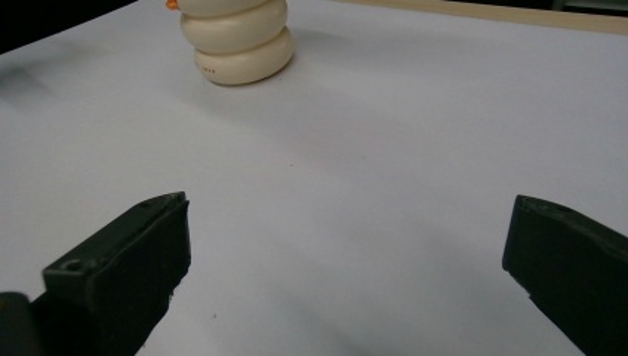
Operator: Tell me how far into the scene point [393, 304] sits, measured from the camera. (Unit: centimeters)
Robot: 15.2 centimeters.
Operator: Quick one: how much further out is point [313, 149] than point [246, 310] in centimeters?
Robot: 7.8 centimeters.
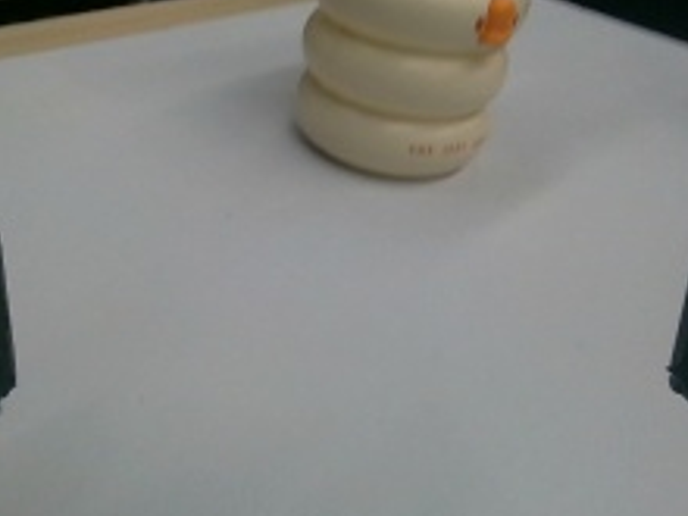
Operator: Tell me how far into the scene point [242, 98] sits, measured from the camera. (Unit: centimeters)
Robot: 38.6 centimeters.
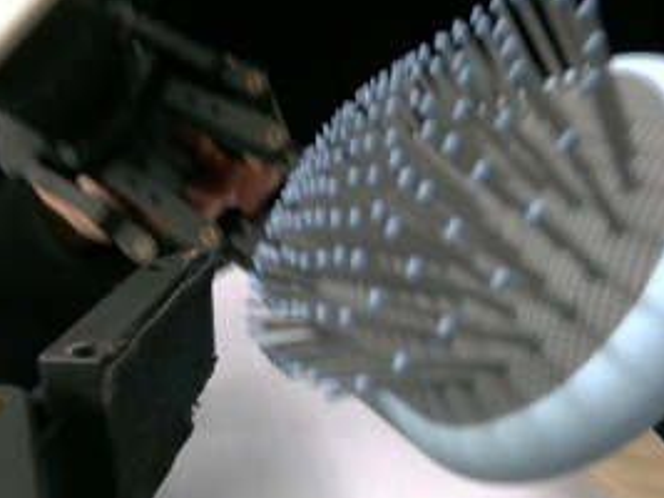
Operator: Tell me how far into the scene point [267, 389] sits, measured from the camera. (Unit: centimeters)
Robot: 46.0 centimeters.
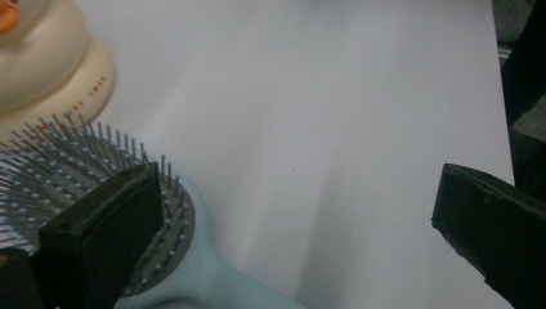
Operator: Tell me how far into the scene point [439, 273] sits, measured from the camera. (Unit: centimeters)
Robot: 14.6 centimeters.
